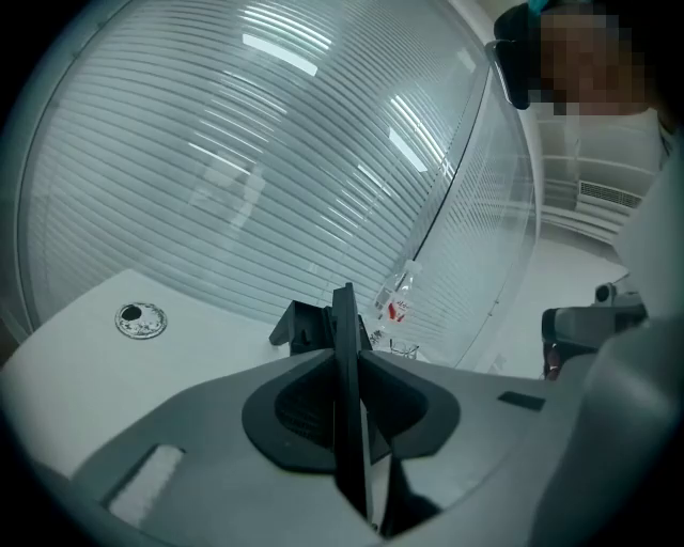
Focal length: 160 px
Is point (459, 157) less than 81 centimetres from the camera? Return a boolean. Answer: True
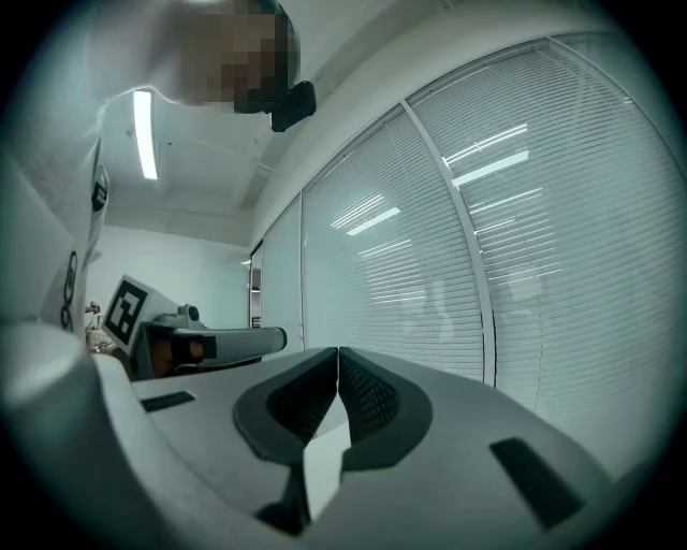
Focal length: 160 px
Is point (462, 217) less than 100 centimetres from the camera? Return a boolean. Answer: True
